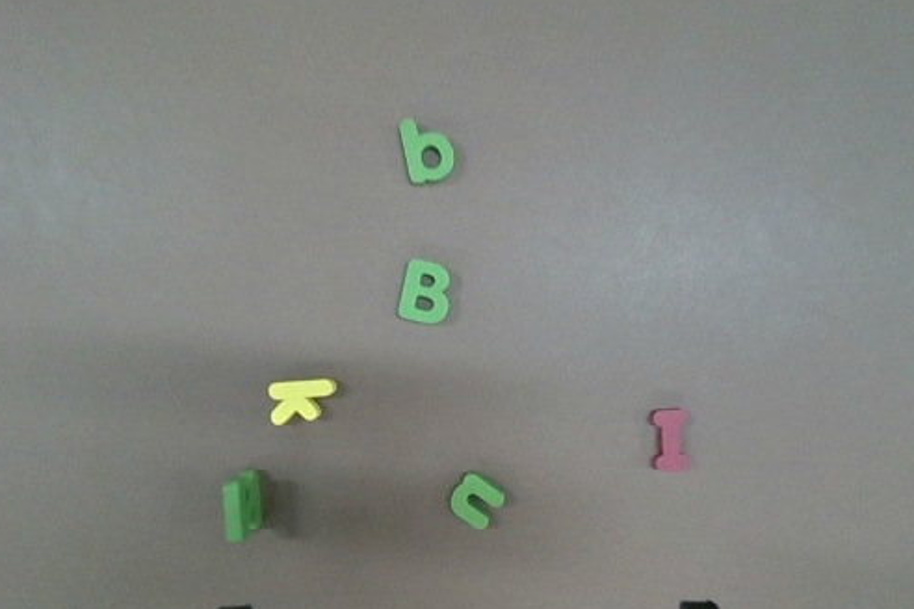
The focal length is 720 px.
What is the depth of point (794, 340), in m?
0.372
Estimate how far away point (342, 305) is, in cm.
37.5
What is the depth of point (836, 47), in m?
0.362
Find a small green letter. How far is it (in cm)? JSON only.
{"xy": [415, 142], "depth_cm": 36.2}
